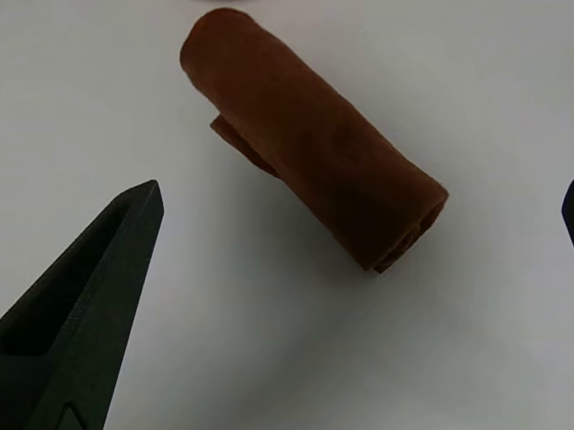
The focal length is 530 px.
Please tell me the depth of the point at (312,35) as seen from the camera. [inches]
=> roughly 14.0 inches
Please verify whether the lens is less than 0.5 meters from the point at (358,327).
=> yes
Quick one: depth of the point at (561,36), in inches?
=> roughly 13.9 inches
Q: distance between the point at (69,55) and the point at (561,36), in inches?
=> roughly 13.2 inches
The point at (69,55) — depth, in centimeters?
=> roughly 35.5 centimeters
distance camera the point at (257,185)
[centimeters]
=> roughly 32.8 centimeters
